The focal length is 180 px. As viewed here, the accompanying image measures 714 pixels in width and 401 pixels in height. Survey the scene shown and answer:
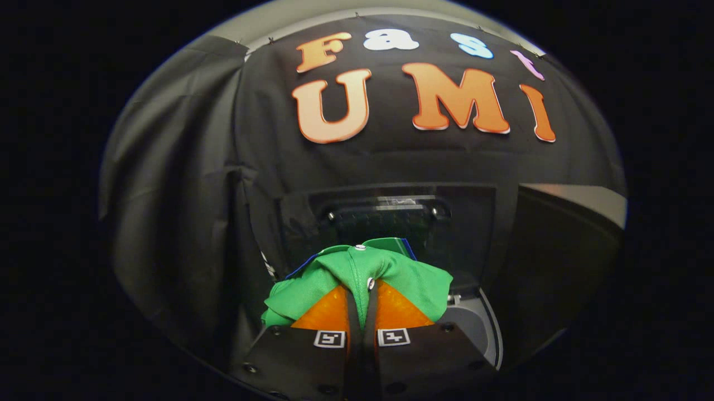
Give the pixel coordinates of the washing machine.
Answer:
(473, 328)

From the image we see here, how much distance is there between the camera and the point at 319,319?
0.254ft

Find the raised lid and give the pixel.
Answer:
(390,220)

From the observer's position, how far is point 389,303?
0.096 meters

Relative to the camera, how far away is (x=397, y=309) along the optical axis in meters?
0.088

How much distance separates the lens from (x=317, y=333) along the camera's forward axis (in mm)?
60

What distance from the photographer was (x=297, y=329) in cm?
6.2

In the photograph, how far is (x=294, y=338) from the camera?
0.175 ft

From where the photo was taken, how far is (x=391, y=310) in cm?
8.8

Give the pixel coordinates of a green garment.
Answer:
[357, 273]
